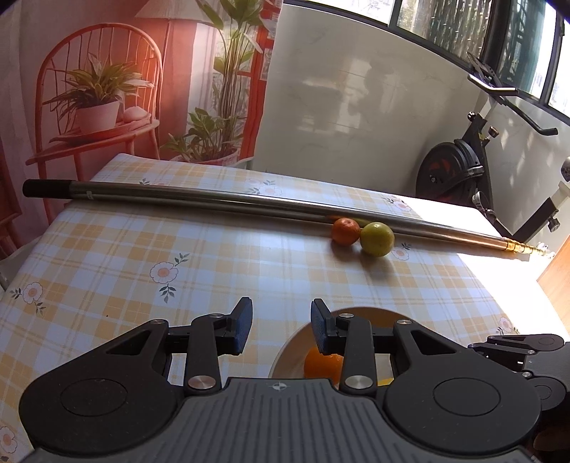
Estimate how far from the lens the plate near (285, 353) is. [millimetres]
about 199 millimetres
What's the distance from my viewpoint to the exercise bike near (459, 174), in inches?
about 41.0 inches
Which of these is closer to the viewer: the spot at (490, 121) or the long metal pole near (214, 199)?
the long metal pole near (214, 199)
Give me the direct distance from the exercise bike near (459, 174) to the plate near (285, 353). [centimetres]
about 126.8 centimetres
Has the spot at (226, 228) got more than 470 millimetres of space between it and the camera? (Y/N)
N
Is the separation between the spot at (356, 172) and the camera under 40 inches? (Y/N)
N
